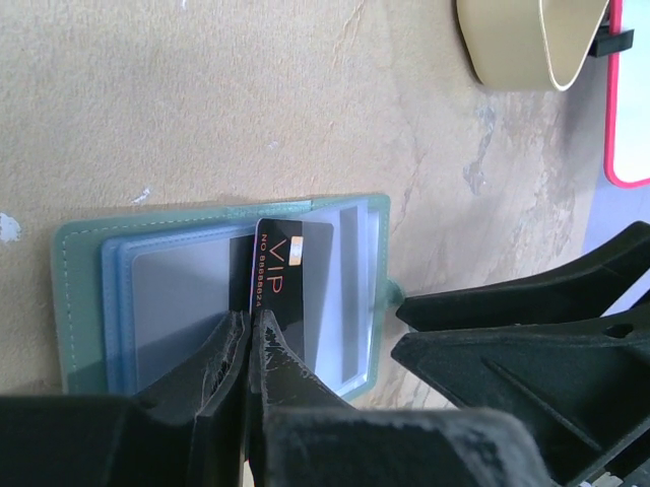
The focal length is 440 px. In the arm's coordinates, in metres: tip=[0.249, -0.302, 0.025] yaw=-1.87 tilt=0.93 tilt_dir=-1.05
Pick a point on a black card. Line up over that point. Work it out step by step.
Black card: at (290, 277)
Where the gripper would land: (220, 307)
Offset right in the image ≈ 0.026 m
Offset up in the image ≈ 0.009 m
Image right, in the arm's axes = (cos(yaw), sin(yaw)) = (cos(-1.87), sin(-1.87)) = (-0.295, -0.956)
Image up, in the arm's axes = (-sin(yaw), cos(yaw)) = (0.956, -0.295)
Move = offset right × image right + offset up × image up = 0.026 × (-0.295, -0.956) + 0.009 × (0.956, -0.295) = (0.001, -0.028) m
Target = tip + move = (0.249, -0.302) + (0.001, -0.028) = (0.250, -0.330) m
Distance to move = √(0.001² + (-0.028)²) = 0.028 m
Lined up to begin with (within 0.02 m)? 0.028 ≥ 0.02, so no
